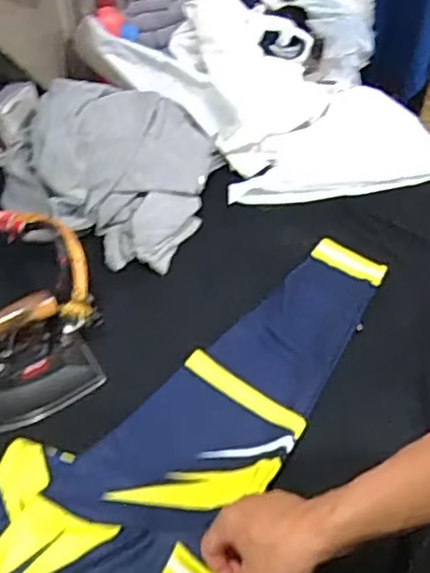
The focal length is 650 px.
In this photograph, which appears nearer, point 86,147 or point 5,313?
point 5,313

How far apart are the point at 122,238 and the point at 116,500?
1.285 feet

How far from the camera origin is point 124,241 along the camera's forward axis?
3.154 ft

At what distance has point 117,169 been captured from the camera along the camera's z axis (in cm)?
98.2

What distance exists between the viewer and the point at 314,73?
119.8 centimetres

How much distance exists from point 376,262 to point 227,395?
0.318 meters

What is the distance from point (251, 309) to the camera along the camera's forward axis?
91.4 centimetres

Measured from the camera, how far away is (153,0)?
1.179m

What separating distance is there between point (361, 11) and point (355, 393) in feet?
3.671

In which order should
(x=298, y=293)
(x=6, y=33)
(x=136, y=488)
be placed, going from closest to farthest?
(x=136, y=488)
(x=298, y=293)
(x=6, y=33)

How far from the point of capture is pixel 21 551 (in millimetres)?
663

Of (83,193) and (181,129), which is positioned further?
(181,129)

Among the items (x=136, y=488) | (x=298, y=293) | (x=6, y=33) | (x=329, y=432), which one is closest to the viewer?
(x=136, y=488)

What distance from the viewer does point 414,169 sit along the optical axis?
107.5cm

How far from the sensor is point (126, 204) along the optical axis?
3.293 feet

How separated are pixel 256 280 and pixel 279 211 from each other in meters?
0.171

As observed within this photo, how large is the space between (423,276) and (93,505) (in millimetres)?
558

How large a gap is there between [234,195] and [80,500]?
560 millimetres

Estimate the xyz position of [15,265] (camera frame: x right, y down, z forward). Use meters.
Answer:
(-0.308, -0.035, 1.003)

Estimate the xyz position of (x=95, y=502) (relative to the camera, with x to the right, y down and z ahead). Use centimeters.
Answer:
(-12.2, 21.7, 69.6)

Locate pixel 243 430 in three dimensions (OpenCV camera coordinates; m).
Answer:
(0.033, 0.160, 0.758)

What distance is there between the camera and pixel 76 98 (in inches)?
39.66

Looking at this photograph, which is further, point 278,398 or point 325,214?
point 325,214
